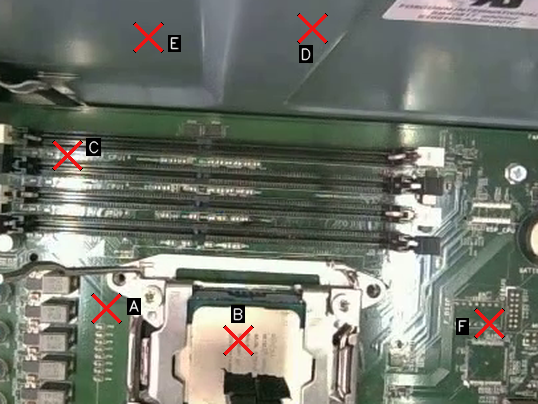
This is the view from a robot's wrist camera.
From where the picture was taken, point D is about 0.10 m away.
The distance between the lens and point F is 0.21 m.
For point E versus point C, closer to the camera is point E.
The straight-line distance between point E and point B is 0.11 m.
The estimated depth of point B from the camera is 0.19 m.
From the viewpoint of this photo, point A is 0.19 m away.
